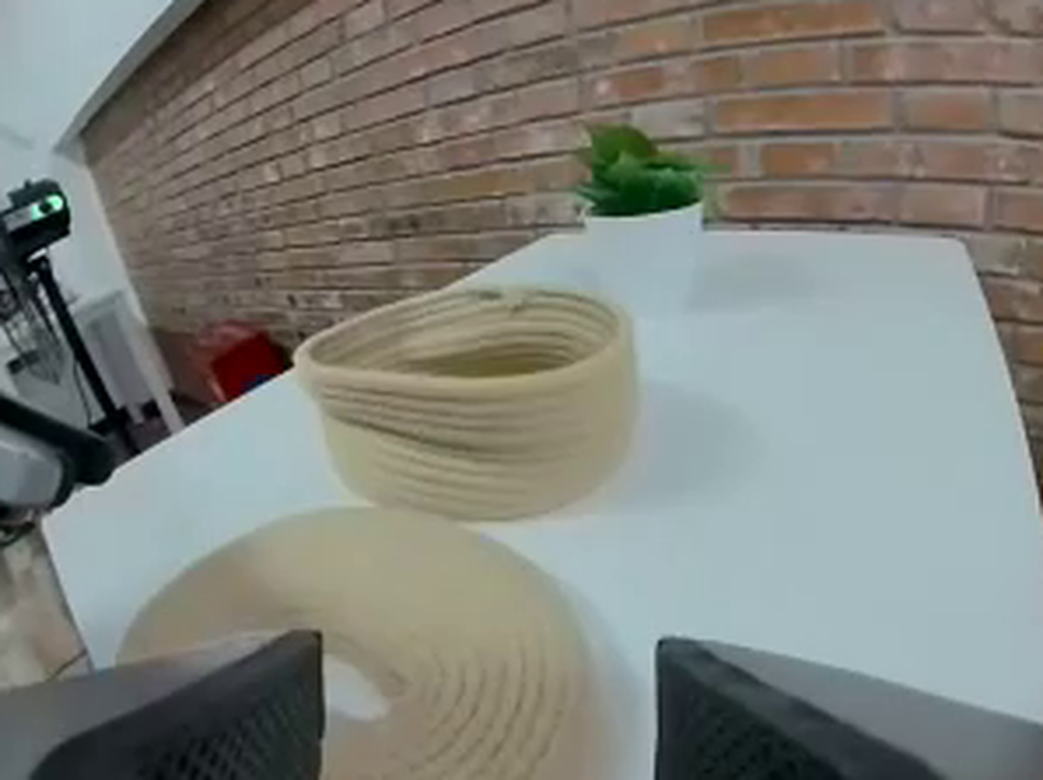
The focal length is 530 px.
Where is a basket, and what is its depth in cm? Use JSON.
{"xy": [467, 403], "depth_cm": 24.5}
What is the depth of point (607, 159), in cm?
44.4
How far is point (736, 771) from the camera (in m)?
0.064
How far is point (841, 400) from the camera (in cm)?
30.6
